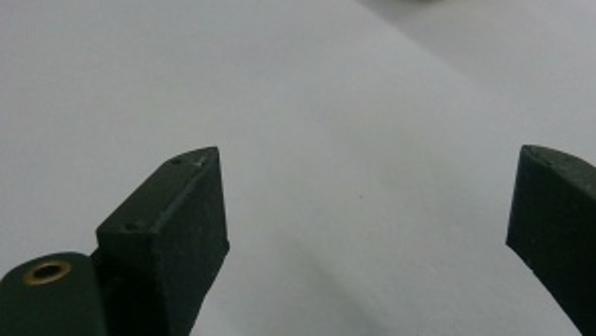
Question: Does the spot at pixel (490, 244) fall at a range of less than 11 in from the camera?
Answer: yes

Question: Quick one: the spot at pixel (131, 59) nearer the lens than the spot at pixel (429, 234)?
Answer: no

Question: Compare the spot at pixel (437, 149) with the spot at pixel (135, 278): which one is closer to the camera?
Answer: the spot at pixel (135, 278)

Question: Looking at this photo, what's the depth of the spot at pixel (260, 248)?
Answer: 6.3 in

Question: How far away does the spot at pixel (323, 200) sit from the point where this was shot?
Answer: 6.9 in

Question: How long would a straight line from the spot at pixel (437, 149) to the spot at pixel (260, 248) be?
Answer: 3.6 in

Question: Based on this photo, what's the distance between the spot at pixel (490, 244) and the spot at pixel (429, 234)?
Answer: 1.0 in

